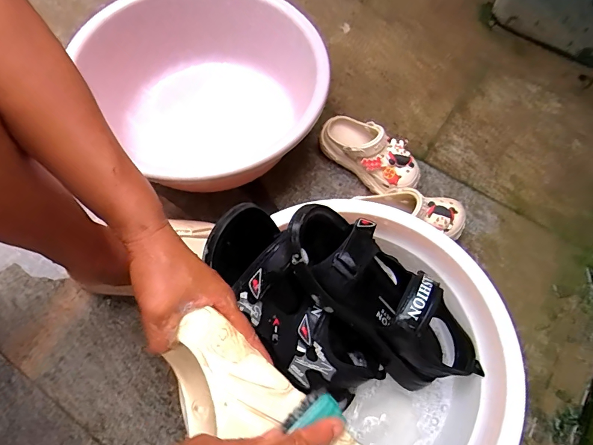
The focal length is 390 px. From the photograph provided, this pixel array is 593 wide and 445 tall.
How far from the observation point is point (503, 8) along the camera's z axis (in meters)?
0.784

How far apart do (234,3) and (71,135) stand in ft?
1.498

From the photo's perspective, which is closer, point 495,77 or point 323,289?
point 323,289

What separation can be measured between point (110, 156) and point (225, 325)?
168mm

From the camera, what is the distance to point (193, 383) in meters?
0.376

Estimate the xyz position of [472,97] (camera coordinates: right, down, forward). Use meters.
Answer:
(0.328, -0.233, 0.722)

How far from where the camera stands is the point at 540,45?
2.520 ft

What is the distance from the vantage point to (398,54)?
77.3cm

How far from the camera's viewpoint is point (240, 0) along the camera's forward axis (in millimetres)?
634

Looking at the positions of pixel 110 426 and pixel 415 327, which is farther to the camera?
pixel 110 426

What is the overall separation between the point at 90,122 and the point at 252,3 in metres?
0.436

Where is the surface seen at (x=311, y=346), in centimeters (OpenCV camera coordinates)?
(1.7, 14.1, 43.9)

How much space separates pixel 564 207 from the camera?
0.616 m

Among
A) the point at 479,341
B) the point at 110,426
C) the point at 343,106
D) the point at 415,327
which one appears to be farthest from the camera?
the point at 343,106

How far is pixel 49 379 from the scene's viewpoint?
50.0 centimetres

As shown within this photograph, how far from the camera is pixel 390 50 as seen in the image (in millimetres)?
780

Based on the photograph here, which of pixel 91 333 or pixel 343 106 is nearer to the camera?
pixel 91 333

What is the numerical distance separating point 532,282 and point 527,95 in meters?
0.366

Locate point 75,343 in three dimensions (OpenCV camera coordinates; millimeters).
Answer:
(-298, 162, 522)

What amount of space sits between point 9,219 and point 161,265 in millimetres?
142

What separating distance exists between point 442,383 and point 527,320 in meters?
0.168

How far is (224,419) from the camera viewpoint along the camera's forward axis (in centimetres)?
30.9

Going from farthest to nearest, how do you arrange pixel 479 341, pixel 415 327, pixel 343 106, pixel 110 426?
pixel 343 106 → pixel 110 426 → pixel 479 341 → pixel 415 327
